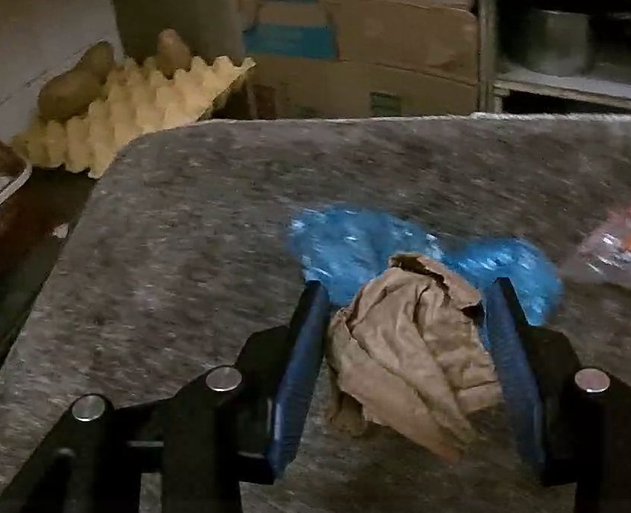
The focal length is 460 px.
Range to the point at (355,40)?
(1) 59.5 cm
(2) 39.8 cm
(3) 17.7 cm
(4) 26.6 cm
(1)

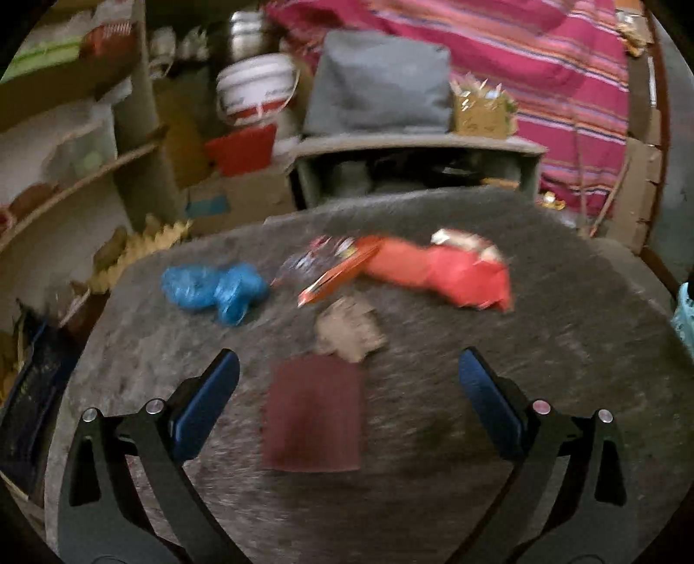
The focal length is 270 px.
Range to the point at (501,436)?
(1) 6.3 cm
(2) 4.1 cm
(1)

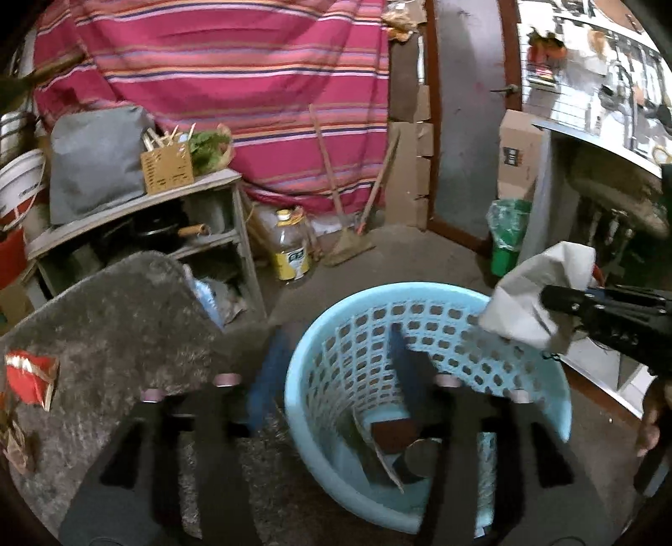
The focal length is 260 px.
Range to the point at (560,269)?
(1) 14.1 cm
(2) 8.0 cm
(1)

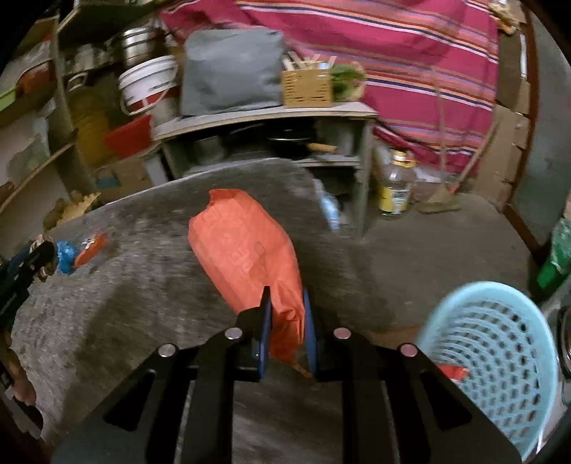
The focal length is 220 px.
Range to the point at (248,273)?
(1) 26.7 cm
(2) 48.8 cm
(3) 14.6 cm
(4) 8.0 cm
(3)

